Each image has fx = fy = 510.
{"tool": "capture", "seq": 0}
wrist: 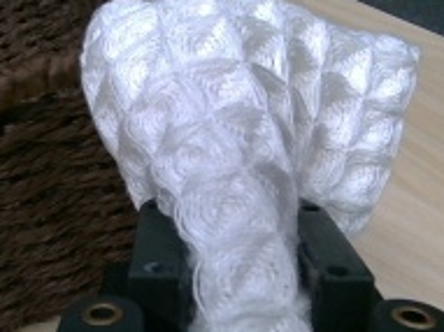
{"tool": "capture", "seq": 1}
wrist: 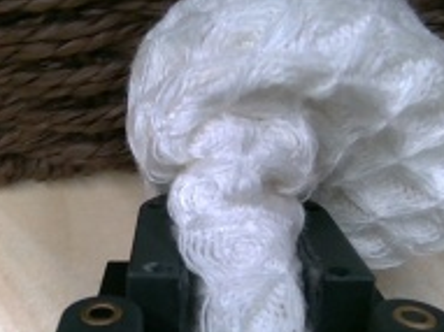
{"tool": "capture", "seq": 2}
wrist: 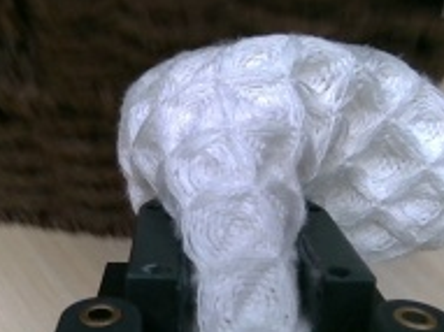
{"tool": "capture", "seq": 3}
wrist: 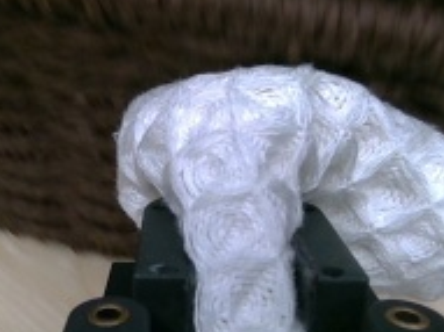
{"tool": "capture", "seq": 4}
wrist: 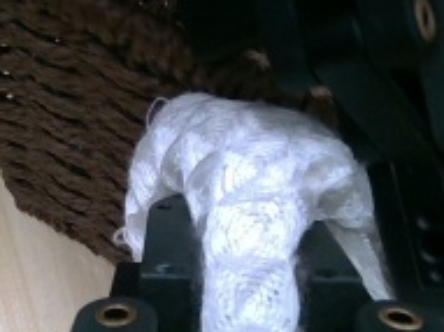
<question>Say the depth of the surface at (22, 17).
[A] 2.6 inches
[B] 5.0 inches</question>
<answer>B</answer>
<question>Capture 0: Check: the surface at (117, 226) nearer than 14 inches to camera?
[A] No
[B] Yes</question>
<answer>B</answer>
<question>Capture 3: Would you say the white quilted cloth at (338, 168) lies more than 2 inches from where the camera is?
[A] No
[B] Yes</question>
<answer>B</answer>
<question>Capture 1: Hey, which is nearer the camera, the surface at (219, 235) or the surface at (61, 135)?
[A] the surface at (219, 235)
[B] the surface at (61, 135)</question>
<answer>A</answer>
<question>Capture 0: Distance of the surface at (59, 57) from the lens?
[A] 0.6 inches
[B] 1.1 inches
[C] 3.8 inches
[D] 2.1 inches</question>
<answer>C</answer>
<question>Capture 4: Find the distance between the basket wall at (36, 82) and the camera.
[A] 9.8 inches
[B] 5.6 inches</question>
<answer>B</answer>
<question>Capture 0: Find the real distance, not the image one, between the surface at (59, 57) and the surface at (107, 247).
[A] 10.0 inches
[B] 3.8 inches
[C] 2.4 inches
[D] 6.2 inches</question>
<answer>B</answer>
